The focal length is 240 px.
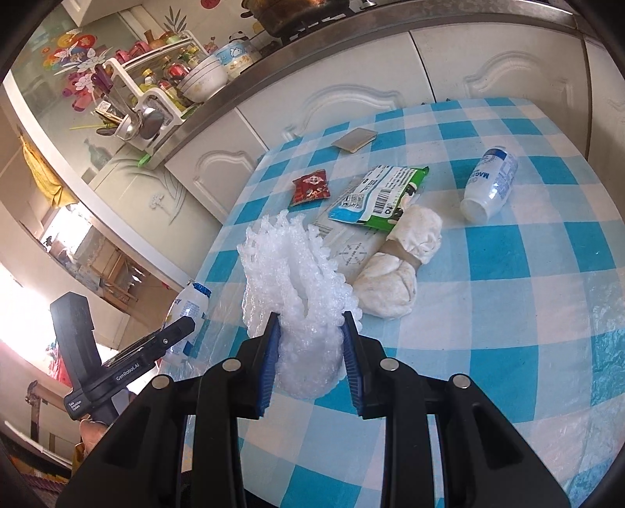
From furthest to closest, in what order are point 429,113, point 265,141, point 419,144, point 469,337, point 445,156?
point 265,141 > point 429,113 > point 419,144 > point 445,156 > point 469,337

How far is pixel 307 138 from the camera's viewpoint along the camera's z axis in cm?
47.4

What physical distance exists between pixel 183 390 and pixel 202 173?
29.79 inches

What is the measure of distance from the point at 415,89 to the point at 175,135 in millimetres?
614

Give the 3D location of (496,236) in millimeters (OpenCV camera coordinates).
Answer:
(161, -20, 167)

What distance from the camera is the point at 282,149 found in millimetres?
504

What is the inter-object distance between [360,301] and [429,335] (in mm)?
59

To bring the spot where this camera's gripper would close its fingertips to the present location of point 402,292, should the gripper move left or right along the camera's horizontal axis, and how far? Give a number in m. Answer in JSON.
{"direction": "right", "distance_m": 0.059}

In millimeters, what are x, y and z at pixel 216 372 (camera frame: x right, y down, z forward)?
(-33, 38, 70)

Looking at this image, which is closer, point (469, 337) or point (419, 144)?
point (469, 337)

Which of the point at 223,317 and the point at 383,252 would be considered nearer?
the point at 383,252

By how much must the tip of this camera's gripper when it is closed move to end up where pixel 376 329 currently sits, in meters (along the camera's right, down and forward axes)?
(0.048, 0.019, 0.051)

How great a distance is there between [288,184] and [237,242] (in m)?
0.126

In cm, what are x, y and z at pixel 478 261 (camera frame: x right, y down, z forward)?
(13.6, 0.2, 16.6)

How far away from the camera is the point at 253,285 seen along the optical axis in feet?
0.469

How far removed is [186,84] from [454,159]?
599 millimetres

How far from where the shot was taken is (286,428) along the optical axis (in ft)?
0.528

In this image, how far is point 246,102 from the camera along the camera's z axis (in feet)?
1.472

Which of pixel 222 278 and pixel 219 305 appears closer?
pixel 219 305

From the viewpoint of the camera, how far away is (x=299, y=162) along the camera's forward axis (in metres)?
0.418

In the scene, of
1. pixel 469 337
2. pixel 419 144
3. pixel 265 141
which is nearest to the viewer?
pixel 469 337

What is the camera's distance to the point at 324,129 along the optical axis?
1.543 ft

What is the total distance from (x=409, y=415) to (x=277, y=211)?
12.91 inches

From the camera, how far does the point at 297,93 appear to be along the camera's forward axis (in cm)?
41.2

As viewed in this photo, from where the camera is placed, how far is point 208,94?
459 mm

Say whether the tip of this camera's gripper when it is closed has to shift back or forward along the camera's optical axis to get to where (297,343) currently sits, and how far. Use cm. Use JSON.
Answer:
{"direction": "back", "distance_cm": 1.8}

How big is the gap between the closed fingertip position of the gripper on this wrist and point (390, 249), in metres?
0.089
